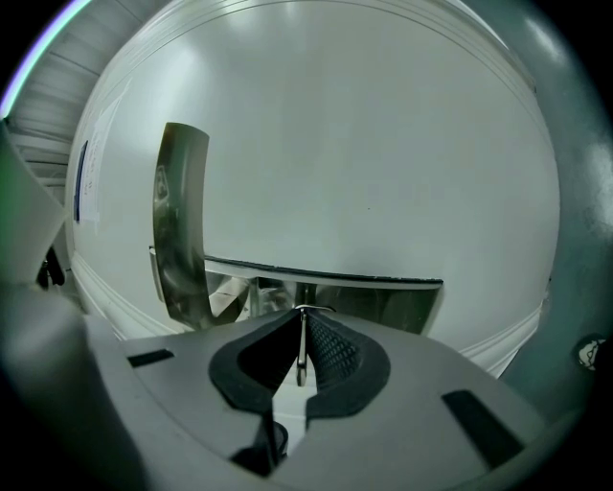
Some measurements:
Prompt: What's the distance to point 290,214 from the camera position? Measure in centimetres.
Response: It's about 11.4 centimetres away.

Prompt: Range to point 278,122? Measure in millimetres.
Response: Depth: 102 millimetres.

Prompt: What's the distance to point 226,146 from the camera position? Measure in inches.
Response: Looks like 4.2 inches.

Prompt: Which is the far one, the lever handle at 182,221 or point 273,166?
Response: My answer is point 273,166.

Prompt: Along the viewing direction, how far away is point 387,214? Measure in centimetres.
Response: It's roughly 11.0 centimetres from the lens.

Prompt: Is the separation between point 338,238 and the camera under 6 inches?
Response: yes

